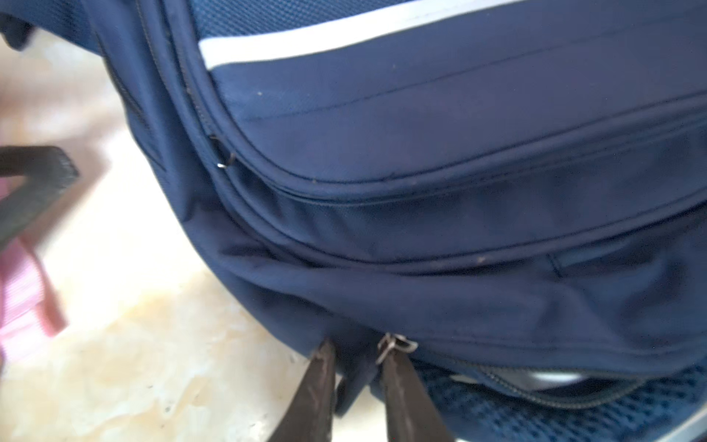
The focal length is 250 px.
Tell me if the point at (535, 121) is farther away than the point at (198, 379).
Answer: nope
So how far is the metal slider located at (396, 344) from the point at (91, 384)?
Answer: 5.9 in
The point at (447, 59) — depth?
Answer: 3.4 in
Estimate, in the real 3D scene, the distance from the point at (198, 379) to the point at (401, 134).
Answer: 5.6 in
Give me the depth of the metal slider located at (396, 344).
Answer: 3.3 in
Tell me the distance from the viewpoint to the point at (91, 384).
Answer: 4.7 in
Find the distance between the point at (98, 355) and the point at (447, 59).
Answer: 7.8 in
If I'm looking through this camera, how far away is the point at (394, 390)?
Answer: 2.9 in
